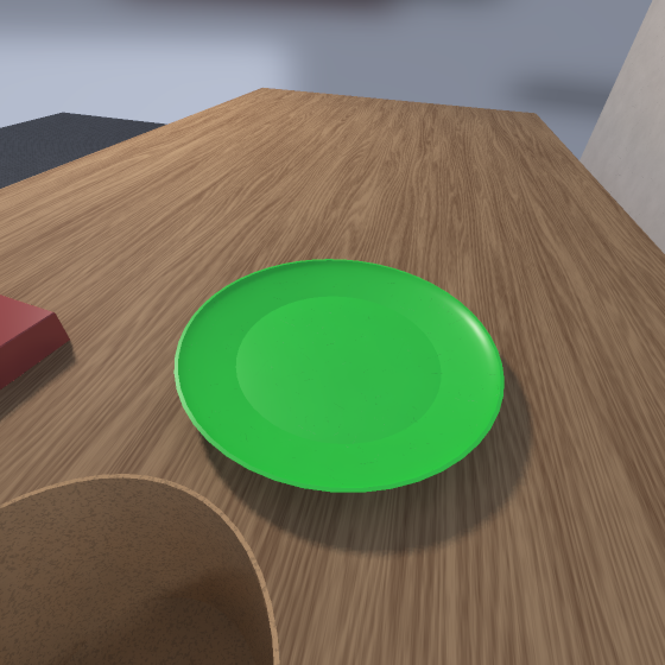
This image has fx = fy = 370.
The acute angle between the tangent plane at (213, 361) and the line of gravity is 69°.
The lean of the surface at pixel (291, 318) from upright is 90°.
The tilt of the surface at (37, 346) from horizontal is 90°.
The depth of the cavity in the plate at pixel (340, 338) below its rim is 2cm.
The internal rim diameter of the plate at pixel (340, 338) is 25cm.
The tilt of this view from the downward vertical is 49°.
